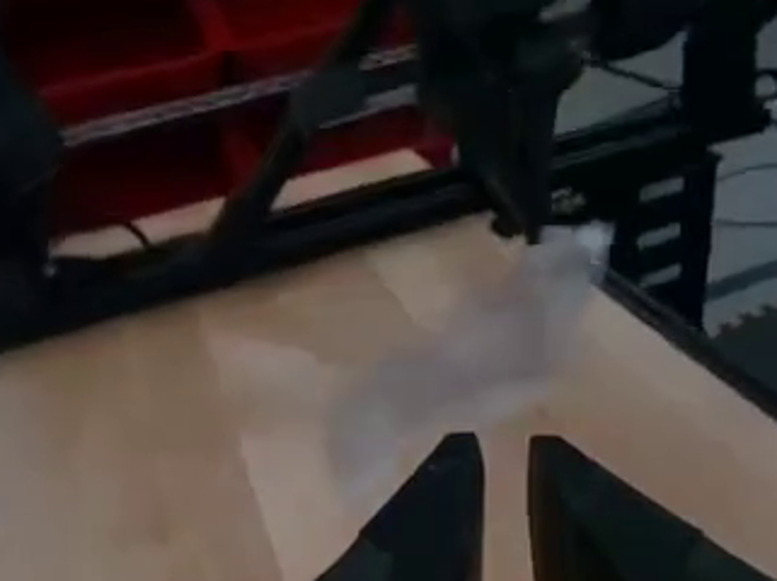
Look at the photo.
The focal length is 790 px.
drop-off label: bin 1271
<question>Give me the fingertip distance to the spot at x=473, y=344.</question>
<answer>That's about 368 mm.</answer>
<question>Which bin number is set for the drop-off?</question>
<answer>The drop-off is set to bin 1271.</answer>
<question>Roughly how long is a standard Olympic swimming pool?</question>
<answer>50 metres</answer>
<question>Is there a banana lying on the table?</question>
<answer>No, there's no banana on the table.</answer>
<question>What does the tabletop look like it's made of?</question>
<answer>It looks like light-coloured wood.</answer>
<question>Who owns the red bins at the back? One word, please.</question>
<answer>Unknown</answer>
